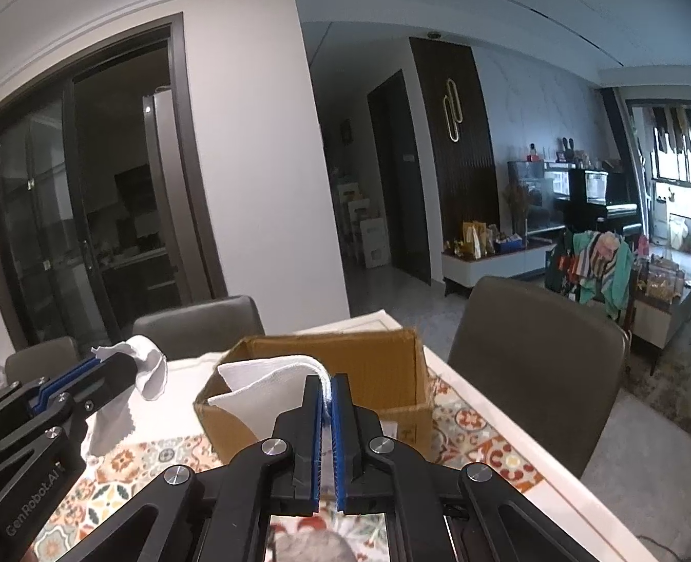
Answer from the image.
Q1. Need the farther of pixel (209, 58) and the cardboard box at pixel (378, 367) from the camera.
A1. pixel (209, 58)

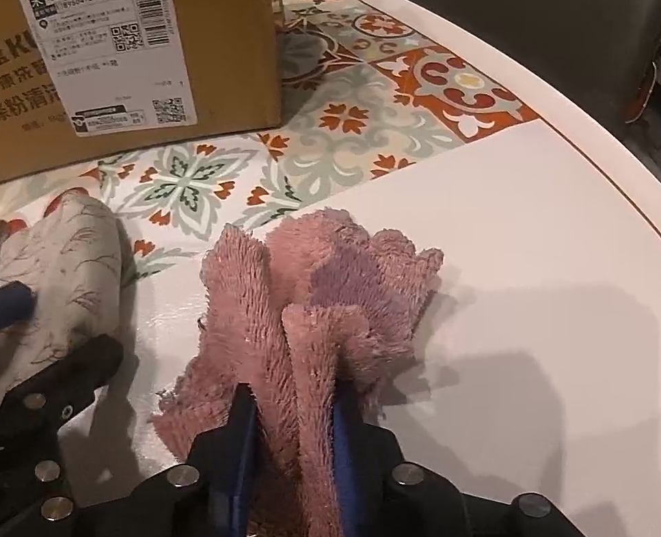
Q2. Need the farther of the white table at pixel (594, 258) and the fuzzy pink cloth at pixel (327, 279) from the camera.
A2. the white table

